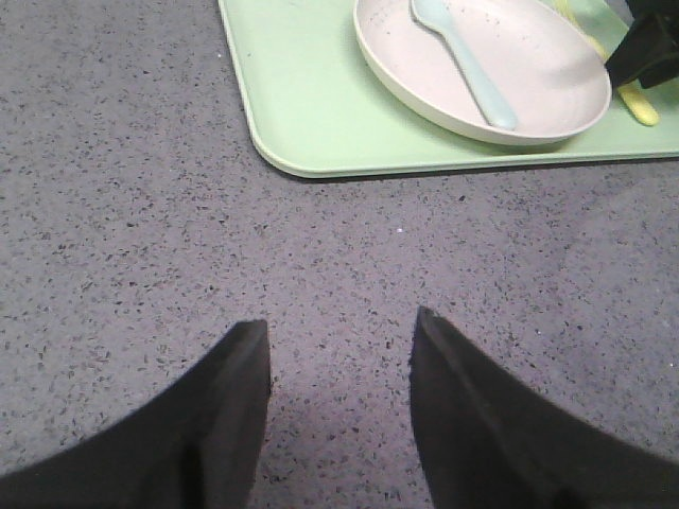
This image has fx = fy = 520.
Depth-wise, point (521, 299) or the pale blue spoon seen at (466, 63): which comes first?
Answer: Point (521, 299)
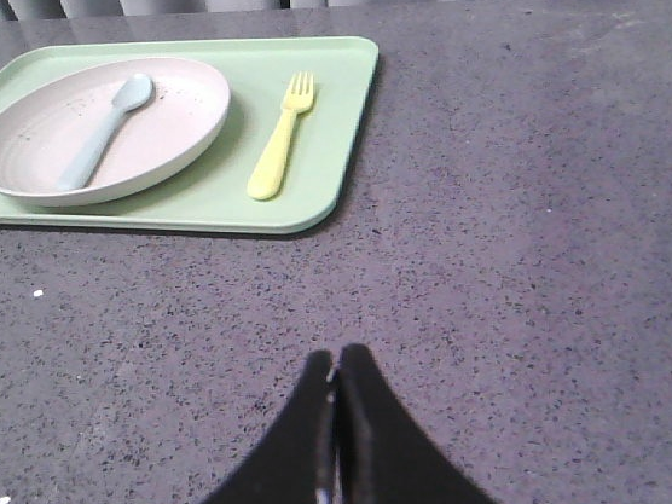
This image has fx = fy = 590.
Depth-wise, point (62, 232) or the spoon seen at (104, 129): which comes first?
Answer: Point (62, 232)
